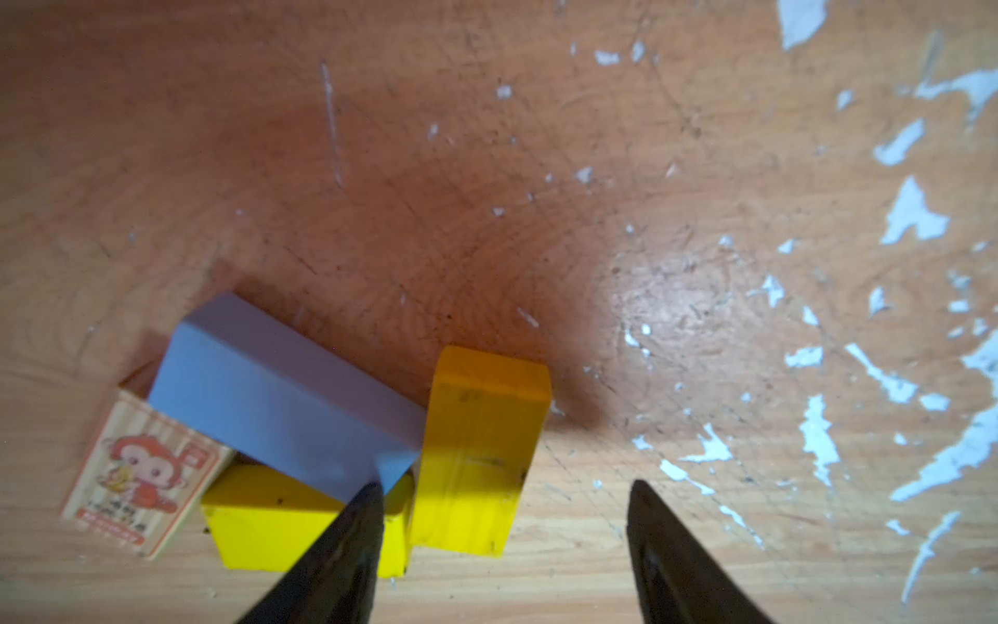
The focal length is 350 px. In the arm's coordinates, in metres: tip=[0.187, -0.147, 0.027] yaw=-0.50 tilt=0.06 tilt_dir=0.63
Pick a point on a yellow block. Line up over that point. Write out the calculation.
Yellow block: pixel (490, 395)
Where the gripper would land: (505, 498)
Gap right in the picture: about -0.003 m
Gap up in the picture: about 0.033 m
Picture right, in the arm's axes = (cos(yaw), sin(yaw)) = (cos(-0.50), sin(-0.50)) = (0.878, -0.479)
Picture up, in the arm's axes = (-sin(yaw), cos(yaw)) = (0.479, 0.878)
Move = gap right * picture right + gap up * picture up = -0.003 * (0.878, -0.479) + 0.033 * (0.479, 0.878) = (0.013, 0.030) m
Target = tip + move = (0.187, -0.147) + (0.013, 0.030) = (0.200, -0.117) m
Length of the move = sqrt(0.013^2 + 0.030^2) = 0.033 m
Lined up before moving (within 0.02 m)? 0.033 >= 0.02, so no
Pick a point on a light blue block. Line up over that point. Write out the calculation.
Light blue block: pixel (251, 384)
Where the gripper would land: (505, 498)
Gap right in the picture: about -0.058 m
Gap up in the picture: about 0.035 m
Picture right, in the arm's axes = (cos(yaw), sin(yaw)) = (cos(-0.50), sin(-0.50)) = (0.878, -0.479)
Picture up, in the arm's axes = (-sin(yaw), cos(yaw)) = (0.479, 0.878)
Move = gap right * picture right + gap up * picture up = -0.058 * (0.878, -0.479) + 0.035 * (0.479, 0.878) = (-0.034, 0.059) m
Target = tip + move = (0.187, -0.147) + (-0.034, 0.059) = (0.153, -0.088) m
Length of the move = sqrt((-0.034)^2 + 0.059^2) = 0.068 m
Lined up before moving (within 0.02 m)? 0.068 >= 0.02, so no
